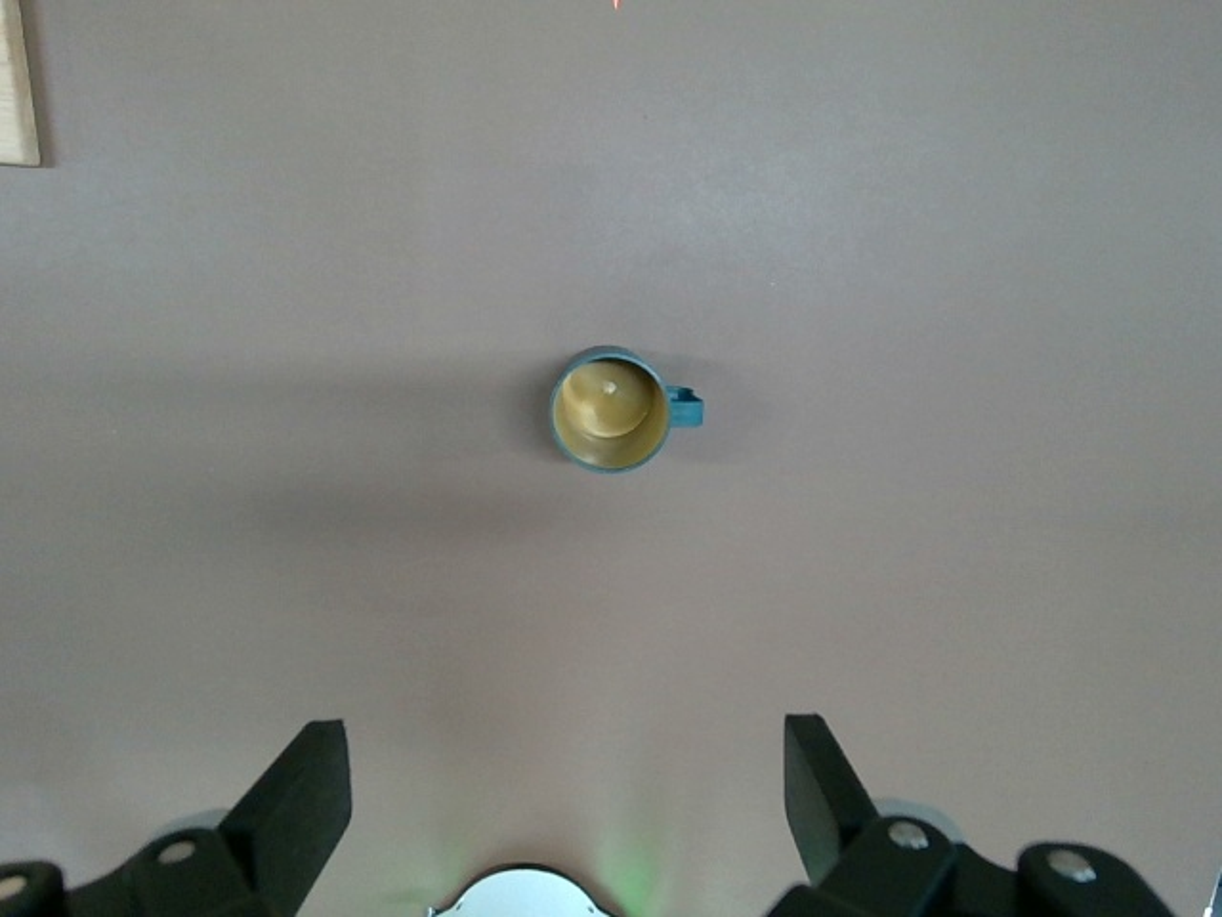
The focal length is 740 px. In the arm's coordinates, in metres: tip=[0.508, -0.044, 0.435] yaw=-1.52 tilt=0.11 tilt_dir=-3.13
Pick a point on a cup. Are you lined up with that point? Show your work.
Cup: pixel (611, 409)
Where the gripper would land: (598, 413)
Error right in the image ≈ 0.011 m
Error up in the image ≈ 0.002 m
Image right, in the arm's axes = (cos(yaw), sin(yaw)) = (cos(-1.52), sin(-1.52)) = (0.051, -0.999)
Image up, in the arm's axes = (-sin(yaw), cos(yaw)) = (0.999, 0.051)
Move = error right × image right + error up × image up = 0.011 × (0.051, -0.999) + 0.002 × (0.999, 0.051) = (0.003, -0.011) m
Target = tip + move = (0.508, -0.044) + (0.003, -0.011) = (0.511, -0.055) m
Length of the move = √(0.003² + (-0.011)²) = 0.011 m
Lined up (within 0.02 m)? 0.011 < 0.02, so yes
